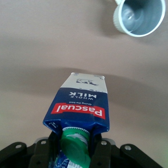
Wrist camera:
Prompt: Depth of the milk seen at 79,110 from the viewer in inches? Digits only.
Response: 5.4

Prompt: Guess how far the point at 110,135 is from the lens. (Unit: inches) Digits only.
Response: 18.2

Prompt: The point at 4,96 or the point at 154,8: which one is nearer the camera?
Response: point at 154,8

